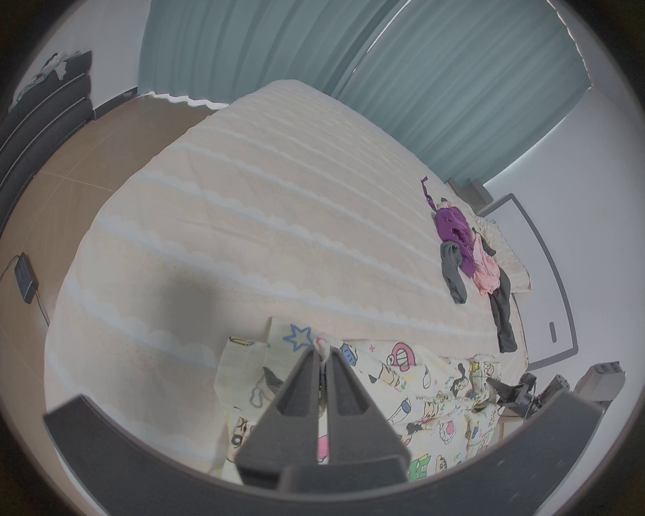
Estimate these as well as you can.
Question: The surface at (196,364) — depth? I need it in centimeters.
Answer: ~10.4 cm

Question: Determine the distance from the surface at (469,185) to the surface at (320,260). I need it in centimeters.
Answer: ~222.3 cm

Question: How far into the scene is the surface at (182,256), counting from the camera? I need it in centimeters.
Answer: ~13.5 cm

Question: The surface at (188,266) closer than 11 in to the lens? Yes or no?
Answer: Yes

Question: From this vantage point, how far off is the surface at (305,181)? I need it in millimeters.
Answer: ~265 mm

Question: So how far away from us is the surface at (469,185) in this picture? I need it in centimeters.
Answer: ~147.8 cm

